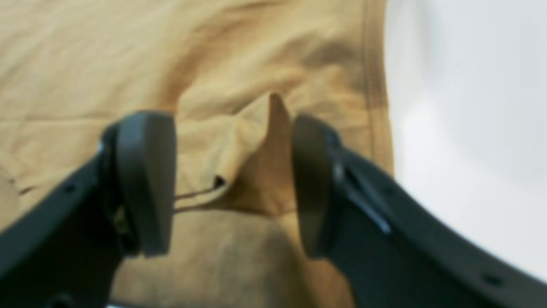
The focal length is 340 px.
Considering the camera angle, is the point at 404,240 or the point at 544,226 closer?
the point at 404,240

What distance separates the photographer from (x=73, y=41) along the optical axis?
0.810 ft

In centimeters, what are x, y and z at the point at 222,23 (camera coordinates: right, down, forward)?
(-3.4, -8.5, 22.0)

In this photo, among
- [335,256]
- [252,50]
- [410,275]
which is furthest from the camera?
[252,50]

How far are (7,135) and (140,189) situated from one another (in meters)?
0.21

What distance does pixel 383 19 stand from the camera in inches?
7.37

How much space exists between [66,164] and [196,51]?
0.11 m

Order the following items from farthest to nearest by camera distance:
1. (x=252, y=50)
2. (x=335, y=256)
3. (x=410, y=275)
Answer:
(x=252, y=50)
(x=335, y=256)
(x=410, y=275)

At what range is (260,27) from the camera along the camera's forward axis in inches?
8.49

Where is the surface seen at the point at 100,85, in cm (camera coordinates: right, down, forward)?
(-12.1, -4.8, 22.4)

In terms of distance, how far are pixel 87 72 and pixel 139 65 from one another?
0.143ft

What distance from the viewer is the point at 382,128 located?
17.6cm

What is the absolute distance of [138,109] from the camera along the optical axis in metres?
0.21

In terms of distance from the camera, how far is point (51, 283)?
60mm

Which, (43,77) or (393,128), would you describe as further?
(43,77)

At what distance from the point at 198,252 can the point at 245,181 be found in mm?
40

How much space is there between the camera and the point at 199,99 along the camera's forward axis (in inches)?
7.85

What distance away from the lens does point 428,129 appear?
17.4 cm

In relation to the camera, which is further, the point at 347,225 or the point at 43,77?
the point at 43,77

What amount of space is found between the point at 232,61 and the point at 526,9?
157mm

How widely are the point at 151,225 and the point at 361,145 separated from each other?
0.12 m

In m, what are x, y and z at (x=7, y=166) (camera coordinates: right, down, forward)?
(-0.184, 0.009, 0.211)

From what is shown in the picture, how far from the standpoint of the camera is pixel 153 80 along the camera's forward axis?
0.21m
